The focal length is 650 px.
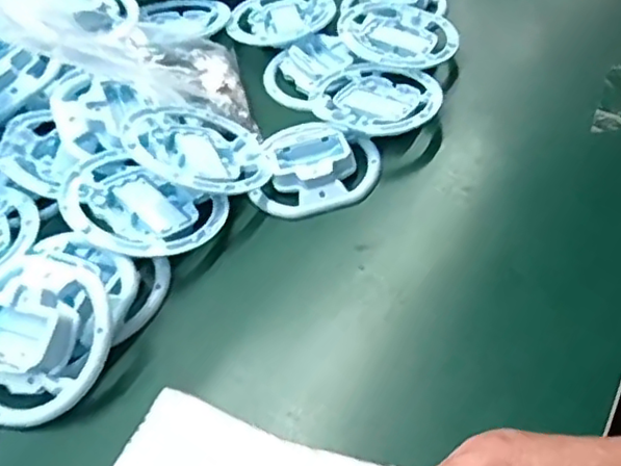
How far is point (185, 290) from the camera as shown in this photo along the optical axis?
484 mm

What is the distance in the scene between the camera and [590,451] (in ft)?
0.77

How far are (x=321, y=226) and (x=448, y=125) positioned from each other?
0.16 meters

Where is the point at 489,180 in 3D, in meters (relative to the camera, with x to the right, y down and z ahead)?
(0.140, -0.042, 0.494)

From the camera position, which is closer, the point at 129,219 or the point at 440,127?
the point at 129,219

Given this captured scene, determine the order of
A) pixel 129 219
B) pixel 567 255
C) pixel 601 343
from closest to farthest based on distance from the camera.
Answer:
pixel 601 343, pixel 567 255, pixel 129 219

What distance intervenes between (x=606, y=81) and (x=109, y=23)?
0.43 meters

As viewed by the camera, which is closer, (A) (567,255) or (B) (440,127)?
(A) (567,255)

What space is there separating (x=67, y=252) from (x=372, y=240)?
0.20 meters

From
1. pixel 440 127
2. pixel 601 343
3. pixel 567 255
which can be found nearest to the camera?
pixel 601 343

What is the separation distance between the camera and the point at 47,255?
46.5 centimetres

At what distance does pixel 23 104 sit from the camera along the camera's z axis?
586mm

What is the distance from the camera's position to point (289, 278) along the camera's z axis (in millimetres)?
471

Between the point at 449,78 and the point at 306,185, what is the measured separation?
203mm

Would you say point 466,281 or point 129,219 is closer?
point 466,281

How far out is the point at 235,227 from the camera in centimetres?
51.5

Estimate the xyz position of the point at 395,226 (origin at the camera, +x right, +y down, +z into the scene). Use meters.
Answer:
(0.063, -0.005, 0.467)

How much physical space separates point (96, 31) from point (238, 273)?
252mm

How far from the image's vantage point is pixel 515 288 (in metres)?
0.43

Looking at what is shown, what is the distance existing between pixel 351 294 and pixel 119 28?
329mm

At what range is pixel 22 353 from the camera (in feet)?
1.36

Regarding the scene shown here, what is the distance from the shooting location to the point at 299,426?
1.241 ft

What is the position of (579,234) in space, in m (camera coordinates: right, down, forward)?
(0.199, 0.000, 0.452)
